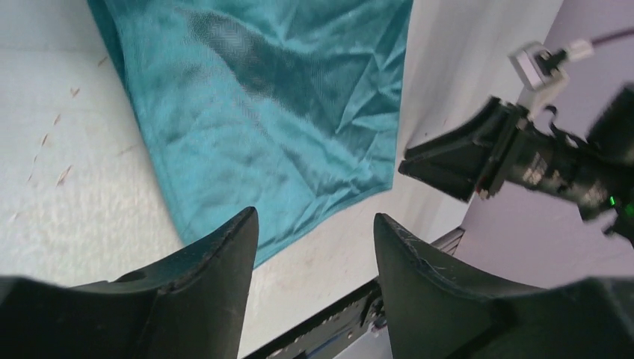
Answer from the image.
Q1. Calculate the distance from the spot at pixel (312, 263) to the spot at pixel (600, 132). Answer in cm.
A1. 30.9 centimeters

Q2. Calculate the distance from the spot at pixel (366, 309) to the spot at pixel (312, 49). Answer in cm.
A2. 46.2 centimeters

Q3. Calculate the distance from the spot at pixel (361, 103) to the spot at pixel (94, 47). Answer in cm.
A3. 20.7 centimeters

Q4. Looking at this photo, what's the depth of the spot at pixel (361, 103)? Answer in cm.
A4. 29.6 centimeters

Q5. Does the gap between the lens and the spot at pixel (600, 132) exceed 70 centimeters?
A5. No

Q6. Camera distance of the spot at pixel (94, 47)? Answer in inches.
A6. 5.8 inches

